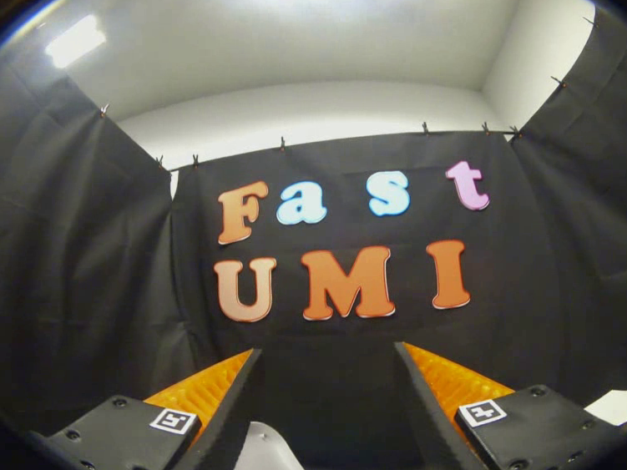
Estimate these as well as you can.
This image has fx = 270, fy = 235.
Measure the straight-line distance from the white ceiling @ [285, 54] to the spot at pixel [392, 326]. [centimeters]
292.9
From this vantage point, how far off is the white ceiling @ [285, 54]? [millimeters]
2248
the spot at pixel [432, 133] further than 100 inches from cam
No.
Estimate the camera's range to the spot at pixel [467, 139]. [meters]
1.356
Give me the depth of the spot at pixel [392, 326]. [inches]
37.7
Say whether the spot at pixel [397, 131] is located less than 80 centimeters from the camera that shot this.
No.
